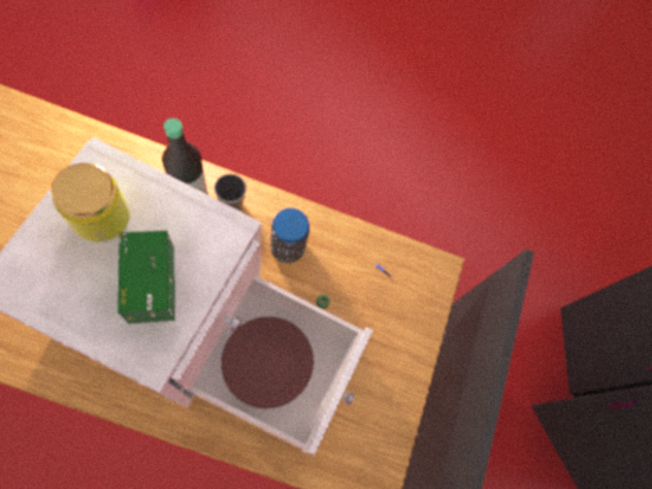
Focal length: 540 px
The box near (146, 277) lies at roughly 76.3 cm from the camera.
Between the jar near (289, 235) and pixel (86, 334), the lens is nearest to pixel (86, 334).
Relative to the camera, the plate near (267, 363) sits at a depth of 111.7 cm.
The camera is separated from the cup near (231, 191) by 123.9 cm.
